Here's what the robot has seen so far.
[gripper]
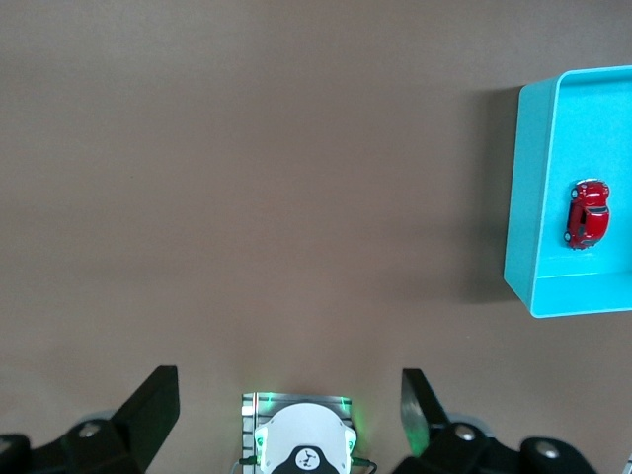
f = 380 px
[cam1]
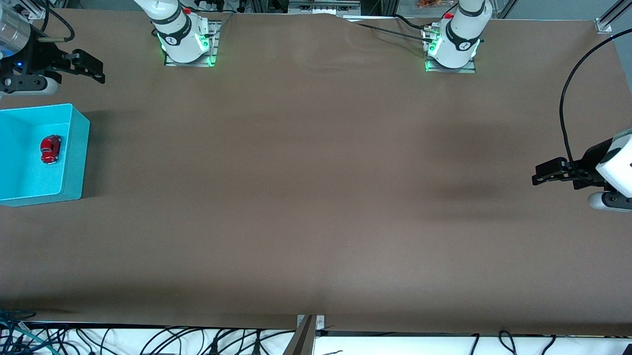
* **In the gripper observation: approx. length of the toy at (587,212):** 10.3 cm
